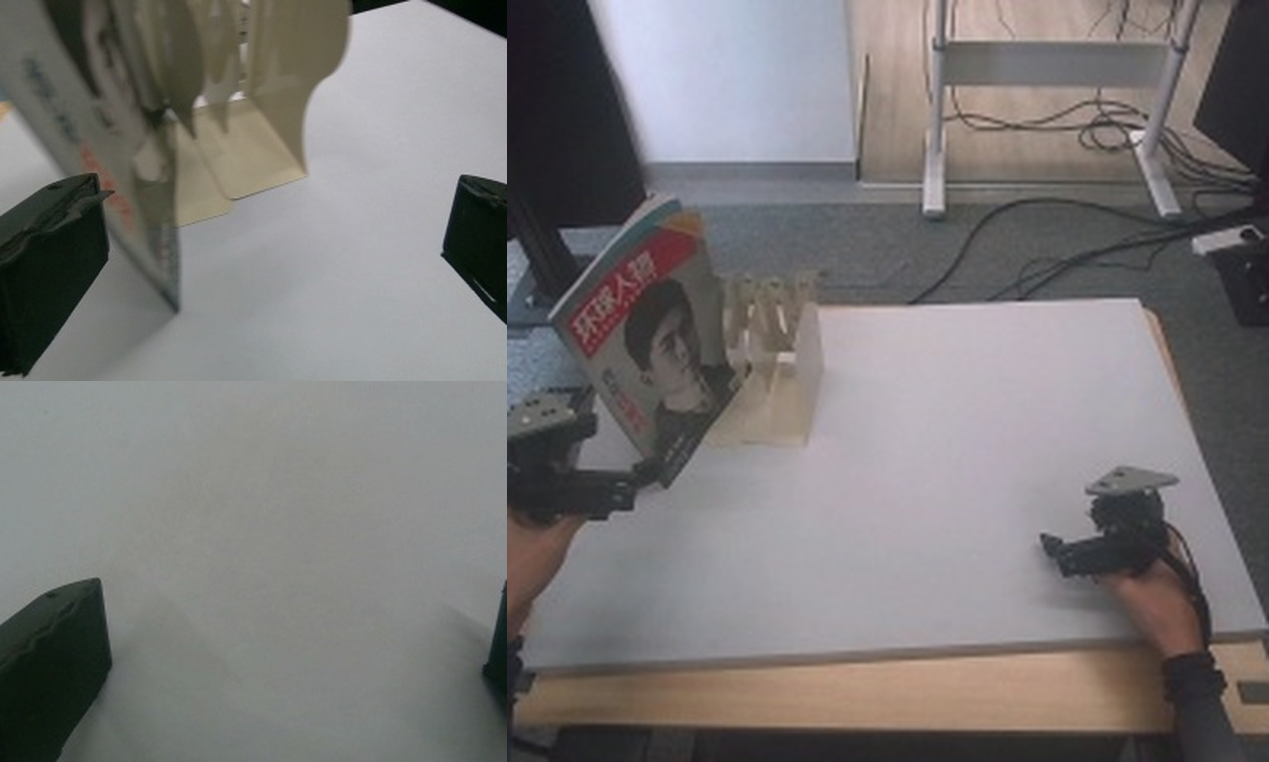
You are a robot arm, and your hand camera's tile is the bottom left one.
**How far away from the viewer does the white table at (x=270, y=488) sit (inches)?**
4.8 inches.

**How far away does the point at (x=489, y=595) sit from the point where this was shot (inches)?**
4.1 inches.

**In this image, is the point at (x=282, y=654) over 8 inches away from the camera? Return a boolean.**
False

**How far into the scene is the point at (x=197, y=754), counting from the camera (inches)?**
3.5 inches.

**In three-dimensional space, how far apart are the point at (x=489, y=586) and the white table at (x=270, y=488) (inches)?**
2.6 inches.

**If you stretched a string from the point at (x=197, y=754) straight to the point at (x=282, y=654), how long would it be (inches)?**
1.2 inches.

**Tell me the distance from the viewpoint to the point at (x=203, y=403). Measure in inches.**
5.4 inches.

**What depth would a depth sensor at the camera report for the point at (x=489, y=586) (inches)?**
4.1 inches.

